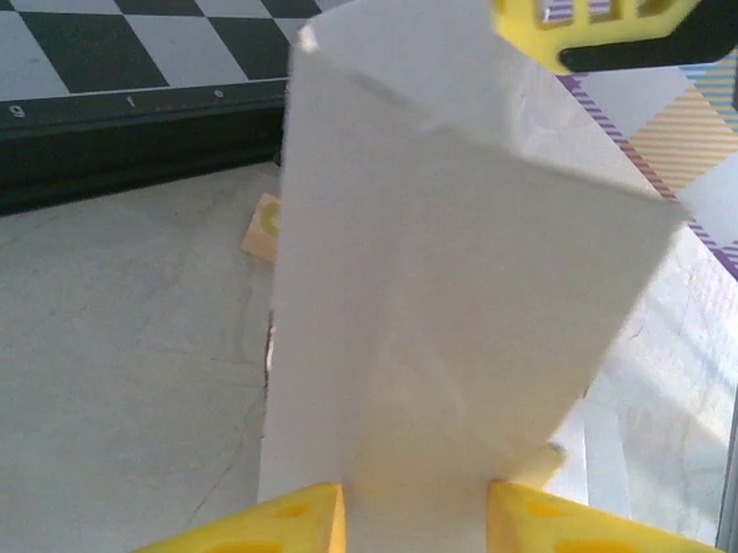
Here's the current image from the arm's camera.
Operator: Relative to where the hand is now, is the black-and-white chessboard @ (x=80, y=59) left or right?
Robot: Left.
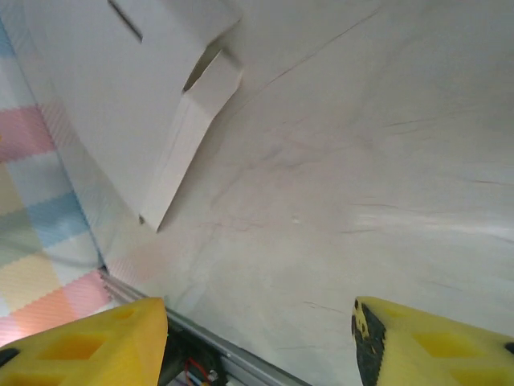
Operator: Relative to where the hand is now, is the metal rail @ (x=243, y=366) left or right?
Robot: Left.
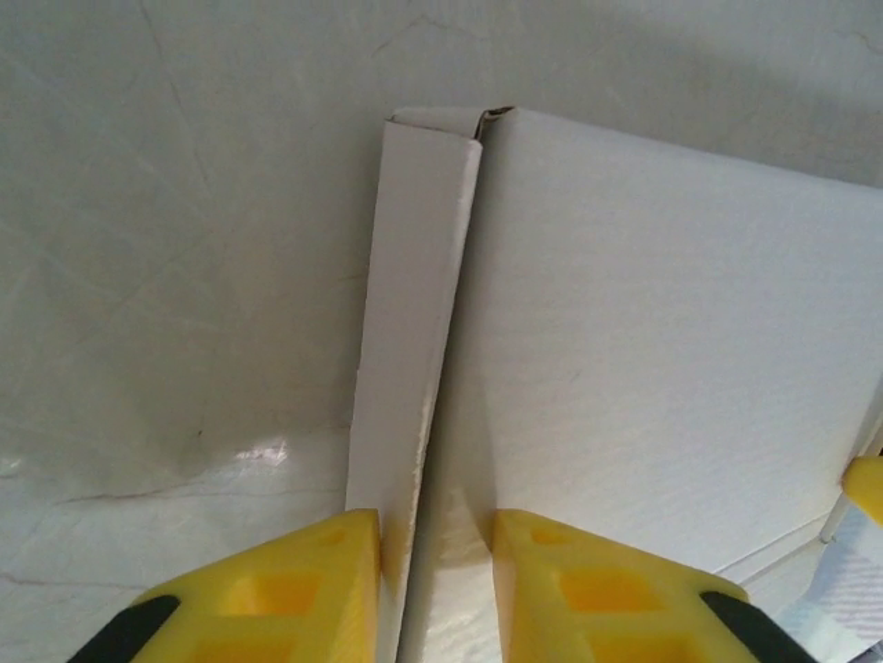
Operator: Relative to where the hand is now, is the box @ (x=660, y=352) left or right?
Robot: Right.
